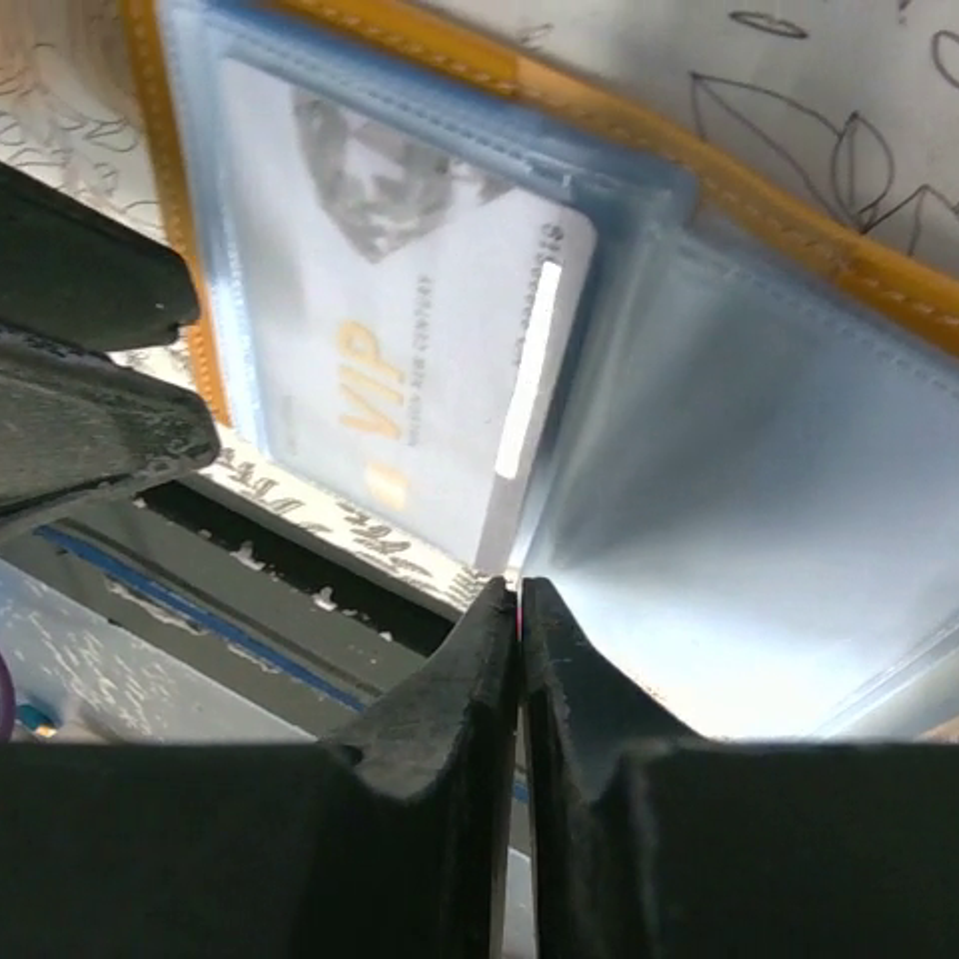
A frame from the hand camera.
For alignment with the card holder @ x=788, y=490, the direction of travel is right.
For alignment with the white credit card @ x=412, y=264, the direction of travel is left.
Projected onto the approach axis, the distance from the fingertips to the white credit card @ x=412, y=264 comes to 1.9 centimetres.
